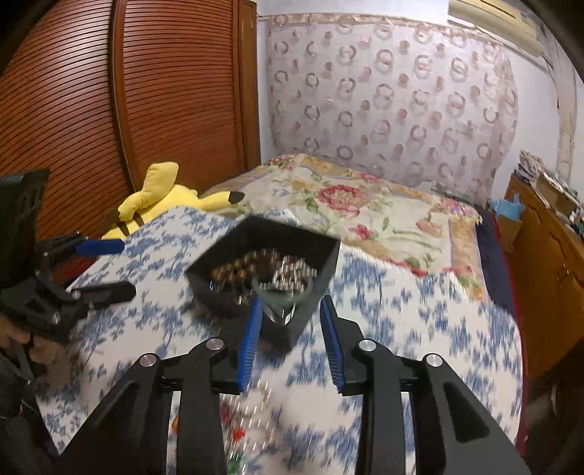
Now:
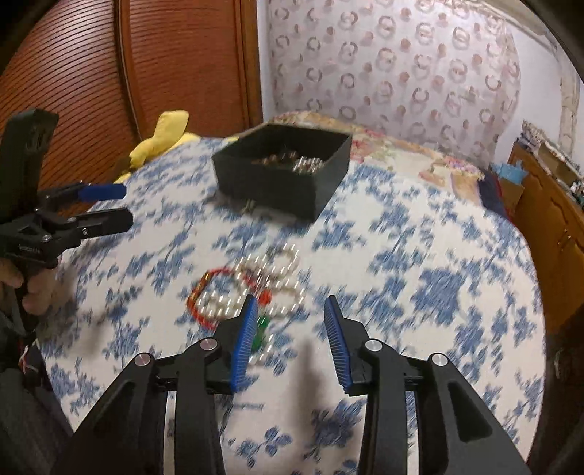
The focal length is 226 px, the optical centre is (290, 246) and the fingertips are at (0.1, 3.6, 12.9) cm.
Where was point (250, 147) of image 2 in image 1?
[233, 242]
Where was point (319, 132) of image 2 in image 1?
[305, 233]
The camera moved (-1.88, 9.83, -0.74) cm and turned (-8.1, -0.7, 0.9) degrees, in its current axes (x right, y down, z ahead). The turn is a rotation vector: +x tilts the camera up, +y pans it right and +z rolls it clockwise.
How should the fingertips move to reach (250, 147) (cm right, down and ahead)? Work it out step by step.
Match in image 1: (233, 242)
Lens distortion: too large to triangulate
Estimated depth ≈ 28.3 cm
Right of the camera ≈ -5.5 cm
Down from the camera ≈ -13.6 cm
Offset = (right, down, depth) - fingertips = (-5.5, -13.6, 28.3) - (0.1, 3.6, 12.9) = (-5.6, -17.2, 15.4) cm
Between the fingers? no
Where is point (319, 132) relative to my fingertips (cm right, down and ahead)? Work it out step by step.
Match in image 1: (305, 233)
Lens distortion: too large to triangulate
Estimated depth ≈ 27.6 cm
Right of the camera ≈ 3.9 cm
Down from the camera ≈ -15.4 cm
Offset = (right, down, depth) - fingertips = (3.9, -15.4, 27.6) - (0.1, 3.6, 12.9) = (3.8, -19.0, 14.7) cm
Between the fingers? no
